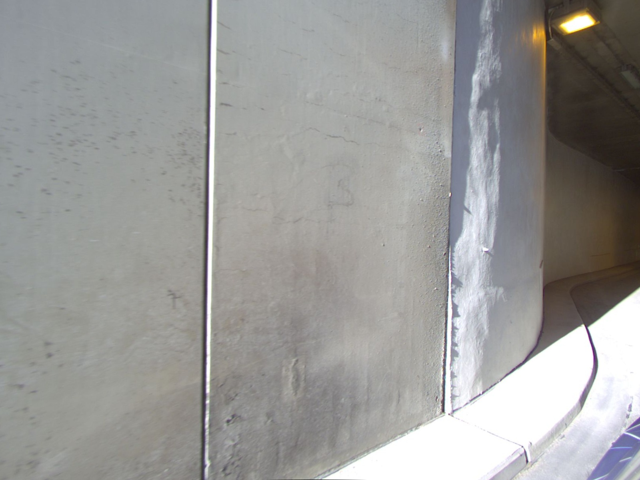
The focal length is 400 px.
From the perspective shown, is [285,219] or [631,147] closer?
[285,219]

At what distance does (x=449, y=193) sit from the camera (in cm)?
308

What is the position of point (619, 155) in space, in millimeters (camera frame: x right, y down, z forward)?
(11456, -3131, 15257)

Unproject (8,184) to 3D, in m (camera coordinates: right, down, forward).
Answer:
(-1.07, -0.18, 1.35)

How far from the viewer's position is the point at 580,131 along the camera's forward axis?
38.6 ft

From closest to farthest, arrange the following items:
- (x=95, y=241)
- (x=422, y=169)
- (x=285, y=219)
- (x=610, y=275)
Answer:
(x=95, y=241), (x=285, y=219), (x=422, y=169), (x=610, y=275)

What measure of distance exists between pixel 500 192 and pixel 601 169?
1584 centimetres

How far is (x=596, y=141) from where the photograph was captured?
1310 cm

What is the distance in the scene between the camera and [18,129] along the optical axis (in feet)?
4.43

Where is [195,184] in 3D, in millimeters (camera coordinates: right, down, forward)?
(-539, -231, 1709)

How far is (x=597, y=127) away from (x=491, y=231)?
10.6 meters

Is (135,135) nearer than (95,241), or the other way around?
(95,241)

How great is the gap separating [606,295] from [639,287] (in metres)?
2.38

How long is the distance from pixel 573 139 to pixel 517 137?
1099cm

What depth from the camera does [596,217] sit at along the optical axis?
15785mm

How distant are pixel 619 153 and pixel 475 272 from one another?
613 inches

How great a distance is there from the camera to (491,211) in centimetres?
361

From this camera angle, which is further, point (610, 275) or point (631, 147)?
point (610, 275)

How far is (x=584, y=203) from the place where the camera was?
14.6m

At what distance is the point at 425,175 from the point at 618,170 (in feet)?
65.9

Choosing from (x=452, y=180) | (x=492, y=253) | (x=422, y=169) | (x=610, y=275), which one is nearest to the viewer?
(x=422, y=169)

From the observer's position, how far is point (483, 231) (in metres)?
3.48

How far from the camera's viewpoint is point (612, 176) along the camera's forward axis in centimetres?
1745
